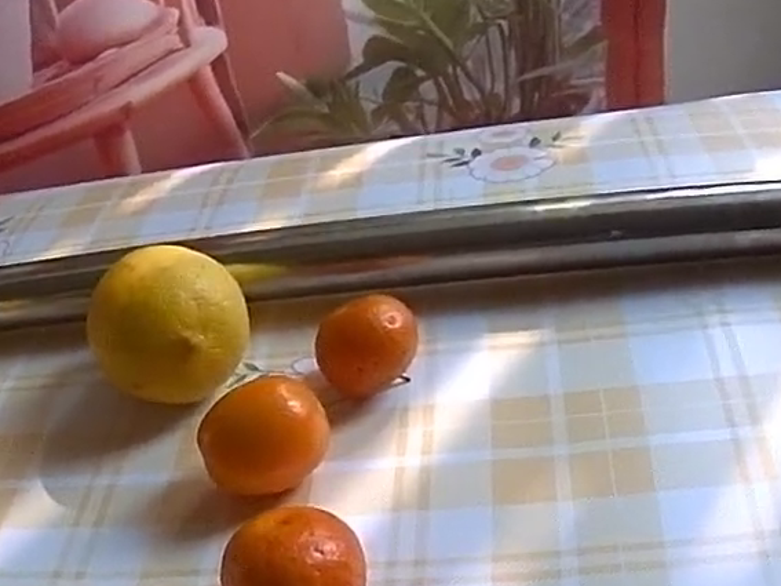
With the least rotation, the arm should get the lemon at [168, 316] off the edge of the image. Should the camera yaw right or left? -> right
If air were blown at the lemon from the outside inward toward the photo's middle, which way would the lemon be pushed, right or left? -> right
